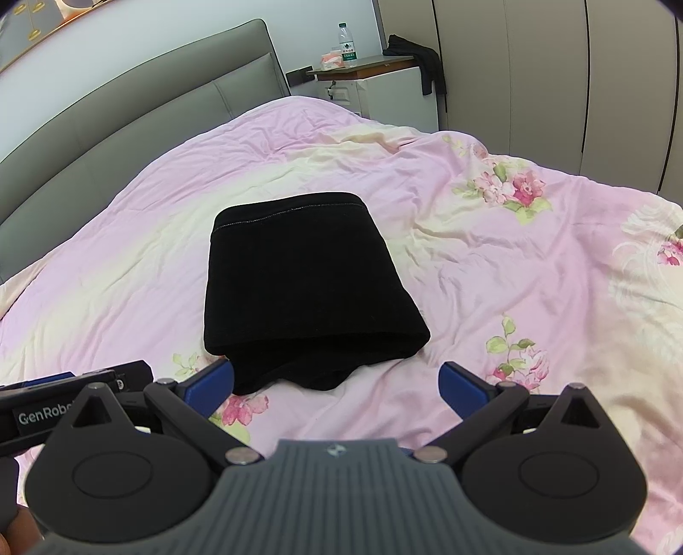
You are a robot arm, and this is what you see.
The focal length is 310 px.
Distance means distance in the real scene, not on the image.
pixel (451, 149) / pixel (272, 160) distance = 50 cm
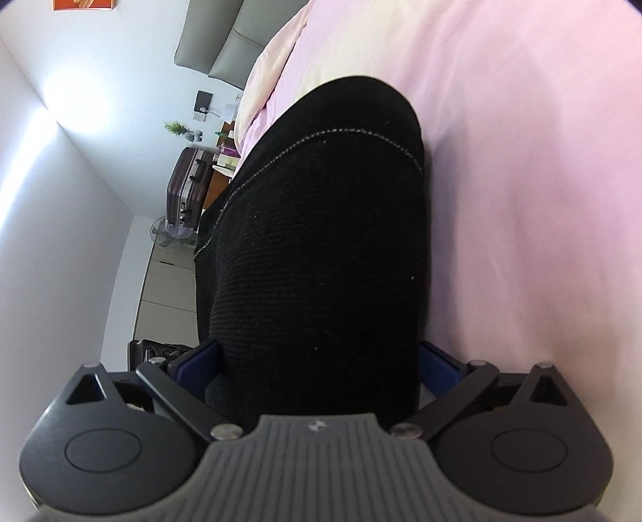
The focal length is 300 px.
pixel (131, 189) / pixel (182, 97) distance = 147 cm
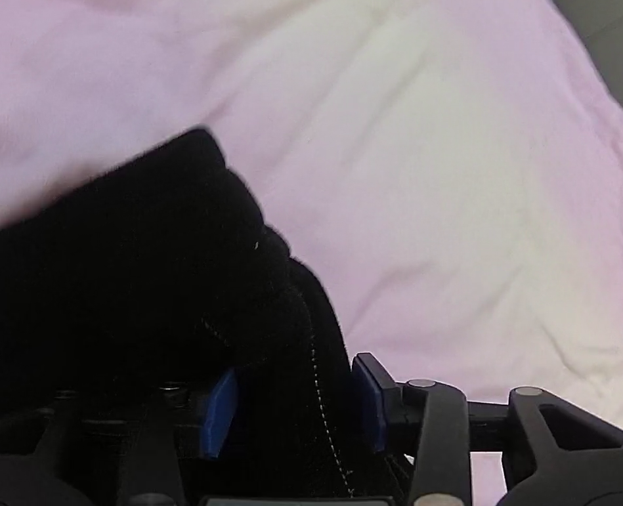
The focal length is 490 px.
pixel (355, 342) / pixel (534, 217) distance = 25 cm
